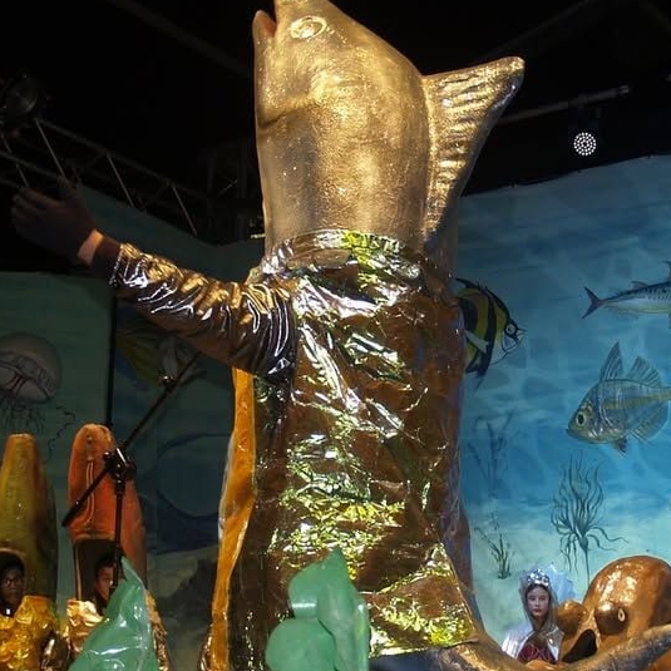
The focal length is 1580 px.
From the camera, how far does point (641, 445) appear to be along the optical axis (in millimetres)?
9183

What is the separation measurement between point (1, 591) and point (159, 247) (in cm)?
378

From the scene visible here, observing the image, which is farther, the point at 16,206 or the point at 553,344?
the point at 553,344

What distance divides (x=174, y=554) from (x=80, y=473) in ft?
16.1

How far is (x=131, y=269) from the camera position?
6.75 ft

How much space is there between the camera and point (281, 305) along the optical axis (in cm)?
211

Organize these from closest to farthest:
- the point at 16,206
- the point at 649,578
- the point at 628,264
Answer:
the point at 16,206
the point at 649,578
the point at 628,264

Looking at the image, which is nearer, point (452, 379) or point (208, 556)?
point (452, 379)

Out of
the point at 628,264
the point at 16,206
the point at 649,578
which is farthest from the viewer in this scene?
the point at 628,264

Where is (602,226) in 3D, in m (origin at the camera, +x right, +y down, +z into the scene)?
(1.61, -0.66, 9.55)

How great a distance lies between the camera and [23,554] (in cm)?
668

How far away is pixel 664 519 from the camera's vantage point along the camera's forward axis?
8989mm

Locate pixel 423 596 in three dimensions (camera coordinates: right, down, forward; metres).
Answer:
(0.11, 0.32, 1.95)

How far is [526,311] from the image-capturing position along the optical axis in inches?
385

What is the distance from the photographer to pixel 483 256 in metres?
9.98

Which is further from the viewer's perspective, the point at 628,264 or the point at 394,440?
the point at 628,264

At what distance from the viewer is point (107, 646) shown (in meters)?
1.75

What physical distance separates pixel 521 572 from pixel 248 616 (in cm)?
753

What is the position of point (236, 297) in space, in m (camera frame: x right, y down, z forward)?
(-0.13, -0.05, 2.06)

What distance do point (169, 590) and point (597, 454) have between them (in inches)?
120

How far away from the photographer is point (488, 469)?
9.68m

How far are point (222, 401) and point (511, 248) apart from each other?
227cm

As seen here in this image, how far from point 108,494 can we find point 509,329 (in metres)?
4.28
